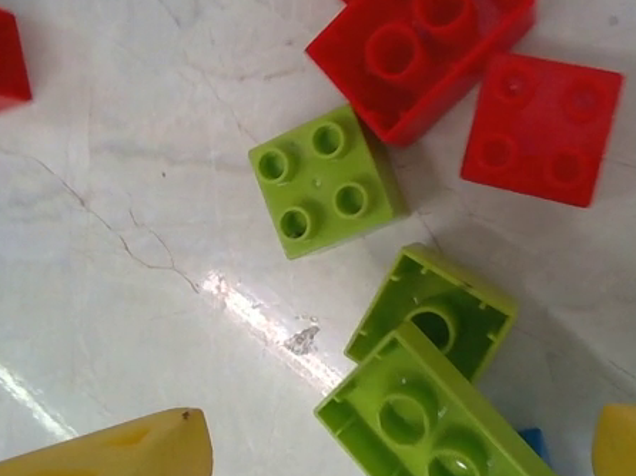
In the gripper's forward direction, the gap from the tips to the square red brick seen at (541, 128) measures 5.9 cm.
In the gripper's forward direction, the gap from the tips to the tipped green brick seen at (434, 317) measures 4.7 cm.
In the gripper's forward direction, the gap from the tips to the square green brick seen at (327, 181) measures 6.6 cm.
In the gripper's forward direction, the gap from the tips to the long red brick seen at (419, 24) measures 7.4 cm.
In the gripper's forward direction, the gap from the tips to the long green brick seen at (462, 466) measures 2.2 cm.
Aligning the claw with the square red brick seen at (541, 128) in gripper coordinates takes 3.3 cm right and 3.5 cm up.
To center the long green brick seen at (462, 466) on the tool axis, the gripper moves 1.5 cm right and 3.3 cm down.
